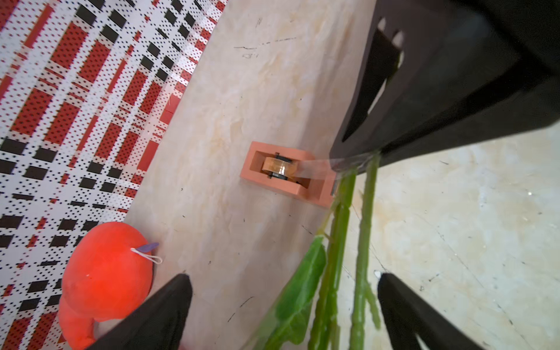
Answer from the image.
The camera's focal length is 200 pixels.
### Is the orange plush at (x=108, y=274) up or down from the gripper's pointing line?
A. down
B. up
A

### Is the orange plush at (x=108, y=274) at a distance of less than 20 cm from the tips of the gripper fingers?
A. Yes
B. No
B

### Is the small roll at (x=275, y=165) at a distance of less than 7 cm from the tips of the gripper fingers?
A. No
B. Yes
A

